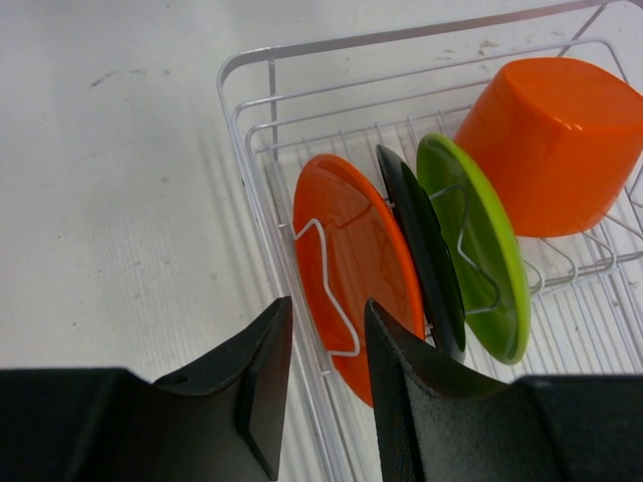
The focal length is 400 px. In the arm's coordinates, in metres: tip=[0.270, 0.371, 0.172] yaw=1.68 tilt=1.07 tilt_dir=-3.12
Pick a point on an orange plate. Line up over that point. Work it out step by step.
Orange plate: pixel (369, 258)
Going straight down, the gripper lands at: (294, 309)
Offset right in the image: about 0.027 m
Offset up in the image: about 0.020 m
Image right, in the arm's axes = (cos(yaw), sin(yaw)) = (cos(1.68), sin(1.68)) = (-0.109, 0.994)
Image up, in the arm's axes = (-sin(yaw), cos(yaw)) = (-0.994, -0.109)
Move = offset right * image right + offset up * image up = 0.027 * (-0.109, 0.994) + 0.020 * (-0.994, -0.109) = (-0.023, 0.025) m
Goal = tip + move = (0.270, 0.371) + (-0.023, 0.025) = (0.247, 0.396) m
Distance to move = sqrt((-0.023)^2 + 0.025^2) = 0.034 m
Already lined up (within 0.02 m)? 0.034 >= 0.02, so no
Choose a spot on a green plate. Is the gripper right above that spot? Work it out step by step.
Green plate: pixel (500, 328)
Going straight down, the gripper lands at: (294, 309)
Offset right in the image: about 0.121 m
Offset up in the image: about -0.014 m
Image right, in the arm's axes = (cos(yaw), sin(yaw)) = (cos(1.68), sin(1.68)) = (-0.109, 0.994)
Image up, in the arm's axes = (-sin(yaw), cos(yaw)) = (-0.994, -0.109)
Move = offset right * image right + offset up * image up = 0.121 * (-0.109, 0.994) + (-0.014) * (-0.994, -0.109) = (0.001, 0.122) m
Goal = tip + move = (0.270, 0.371) + (0.001, 0.122) = (0.271, 0.493) m
Distance to move = sqrt(0.001^2 + 0.122^2) = 0.122 m
Lined up (within 0.02 m)? 0.122 >= 0.02, so no
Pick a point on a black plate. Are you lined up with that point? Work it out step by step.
Black plate: pixel (414, 213)
Going straight down, the gripper lands at: (294, 309)
Offset right in the image: about 0.050 m
Offset up in the image: about 0.043 m
Image right, in the arm's axes = (cos(yaw), sin(yaw)) = (cos(1.68), sin(1.68)) = (-0.109, 0.994)
Image up, in the arm's axes = (-sin(yaw), cos(yaw)) = (-0.994, -0.109)
Move = offset right * image right + offset up * image up = 0.050 * (-0.109, 0.994) + 0.043 * (-0.994, -0.109) = (-0.048, 0.045) m
Goal = tip + move = (0.270, 0.371) + (-0.048, 0.045) = (0.222, 0.416) m
Distance to move = sqrt((-0.048)^2 + 0.045^2) = 0.066 m
Lined up (within 0.02 m)? 0.066 >= 0.02, so no
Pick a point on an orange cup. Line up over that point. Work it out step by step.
Orange cup: pixel (553, 131)
Going straight down, the gripper lands at: (294, 309)
Offset right in the image: about 0.134 m
Offset up in the image: about 0.095 m
Image right, in the arm's axes = (cos(yaw), sin(yaw)) = (cos(1.68), sin(1.68)) = (-0.109, 0.994)
Image up, in the arm's axes = (-sin(yaw), cos(yaw)) = (-0.994, -0.109)
Move = offset right * image right + offset up * image up = 0.134 * (-0.109, 0.994) + 0.095 * (-0.994, -0.109) = (-0.109, 0.123) m
Goal = tip + move = (0.270, 0.371) + (-0.109, 0.123) = (0.161, 0.494) m
Distance to move = sqrt((-0.109)^2 + 0.123^2) = 0.164 m
Already lined up (within 0.02 m)? 0.164 >= 0.02, so no
